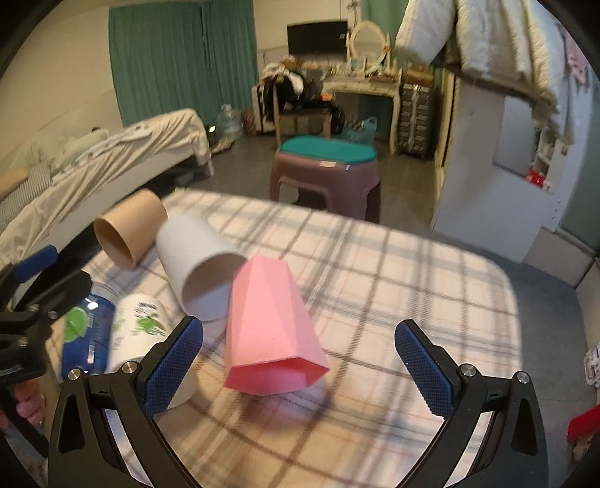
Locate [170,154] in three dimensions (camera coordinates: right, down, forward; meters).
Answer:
(-0.906, -0.685, 1.334)

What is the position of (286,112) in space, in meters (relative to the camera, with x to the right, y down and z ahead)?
(-0.103, -1.077, 1.556)

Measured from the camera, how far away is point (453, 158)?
801 mm

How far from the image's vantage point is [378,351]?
0.559ft

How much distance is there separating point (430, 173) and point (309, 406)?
6.673 ft

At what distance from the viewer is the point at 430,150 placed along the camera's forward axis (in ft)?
6.047

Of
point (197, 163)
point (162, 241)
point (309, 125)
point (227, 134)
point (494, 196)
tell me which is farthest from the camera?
point (227, 134)

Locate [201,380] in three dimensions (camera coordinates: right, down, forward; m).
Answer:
(-0.082, 0.106, 0.158)

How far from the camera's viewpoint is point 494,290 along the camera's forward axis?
19.3cm

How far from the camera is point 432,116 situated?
155.8 centimetres

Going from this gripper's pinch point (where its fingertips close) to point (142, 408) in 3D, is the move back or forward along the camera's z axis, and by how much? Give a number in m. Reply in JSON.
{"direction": "back", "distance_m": 0.084}

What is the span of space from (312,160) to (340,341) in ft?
1.788

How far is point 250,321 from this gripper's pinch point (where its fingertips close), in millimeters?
32

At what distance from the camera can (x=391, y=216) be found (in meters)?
1.237

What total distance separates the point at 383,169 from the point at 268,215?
1681 mm

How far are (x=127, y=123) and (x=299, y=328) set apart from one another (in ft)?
10.906

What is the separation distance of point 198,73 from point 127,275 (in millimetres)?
3812

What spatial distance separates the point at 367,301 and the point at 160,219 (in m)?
0.289

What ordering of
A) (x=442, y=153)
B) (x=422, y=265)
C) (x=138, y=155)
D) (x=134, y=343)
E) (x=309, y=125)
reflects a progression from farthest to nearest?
(x=309, y=125) > (x=442, y=153) > (x=138, y=155) > (x=422, y=265) > (x=134, y=343)

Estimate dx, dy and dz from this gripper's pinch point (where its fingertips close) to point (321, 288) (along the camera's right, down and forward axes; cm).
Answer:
(2.0, -0.1, 9.5)

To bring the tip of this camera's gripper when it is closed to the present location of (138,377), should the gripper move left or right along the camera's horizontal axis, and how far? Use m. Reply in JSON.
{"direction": "left", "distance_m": 0.058}

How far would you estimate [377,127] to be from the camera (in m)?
2.017

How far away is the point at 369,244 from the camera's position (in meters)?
0.265

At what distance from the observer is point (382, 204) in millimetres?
1333

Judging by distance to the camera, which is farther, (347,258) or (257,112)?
(257,112)

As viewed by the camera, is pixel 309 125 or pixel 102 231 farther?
pixel 309 125

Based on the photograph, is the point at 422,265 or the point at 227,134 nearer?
the point at 422,265
